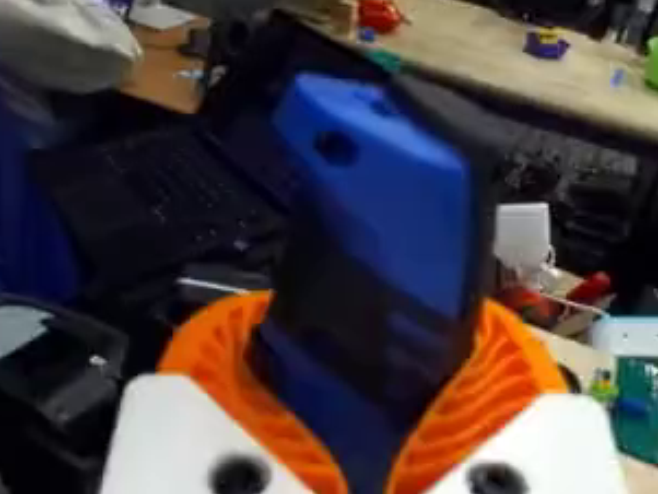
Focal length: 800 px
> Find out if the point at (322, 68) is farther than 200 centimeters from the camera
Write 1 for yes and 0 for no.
0
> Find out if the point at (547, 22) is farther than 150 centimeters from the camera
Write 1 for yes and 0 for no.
1
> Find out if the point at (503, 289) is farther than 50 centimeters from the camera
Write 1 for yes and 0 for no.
1
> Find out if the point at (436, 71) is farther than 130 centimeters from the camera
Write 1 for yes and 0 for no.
1
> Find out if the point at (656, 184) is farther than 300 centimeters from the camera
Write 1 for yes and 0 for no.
0
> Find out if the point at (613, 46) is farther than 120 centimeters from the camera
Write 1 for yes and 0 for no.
1
